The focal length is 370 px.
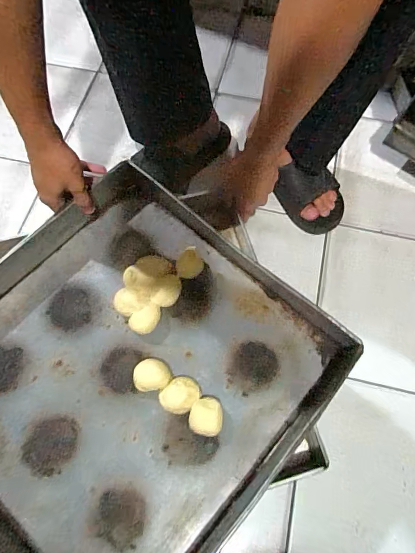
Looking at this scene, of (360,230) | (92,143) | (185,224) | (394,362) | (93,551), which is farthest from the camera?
(92,143)

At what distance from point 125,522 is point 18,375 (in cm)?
24.1

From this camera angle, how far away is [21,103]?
1.345ft

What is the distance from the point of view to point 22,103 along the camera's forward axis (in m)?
0.410

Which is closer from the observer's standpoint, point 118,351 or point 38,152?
point 38,152

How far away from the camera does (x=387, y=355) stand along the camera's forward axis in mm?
666

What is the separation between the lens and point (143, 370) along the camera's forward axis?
503 mm

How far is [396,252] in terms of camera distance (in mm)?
730

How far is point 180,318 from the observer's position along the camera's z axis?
542 mm

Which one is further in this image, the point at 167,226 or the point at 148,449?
the point at 167,226

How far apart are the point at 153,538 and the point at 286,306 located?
342 millimetres

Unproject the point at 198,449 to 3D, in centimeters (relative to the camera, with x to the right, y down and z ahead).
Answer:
(-1.2, 22.7, 48.0)

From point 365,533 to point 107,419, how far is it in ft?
1.406

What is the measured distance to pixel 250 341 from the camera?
20.94 inches

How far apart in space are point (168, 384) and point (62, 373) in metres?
0.154

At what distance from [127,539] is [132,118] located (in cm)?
65.2

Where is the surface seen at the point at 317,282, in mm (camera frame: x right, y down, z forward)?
(212, 11, 699)

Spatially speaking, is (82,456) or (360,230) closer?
(82,456)

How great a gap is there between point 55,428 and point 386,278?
24.76 inches

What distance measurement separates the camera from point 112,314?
55.0 cm

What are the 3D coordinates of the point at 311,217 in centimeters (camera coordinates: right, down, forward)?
(20.5, -11.7, 72.0)

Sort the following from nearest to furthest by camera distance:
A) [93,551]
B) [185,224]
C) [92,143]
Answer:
[93,551] → [185,224] → [92,143]

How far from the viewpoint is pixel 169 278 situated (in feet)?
1.802
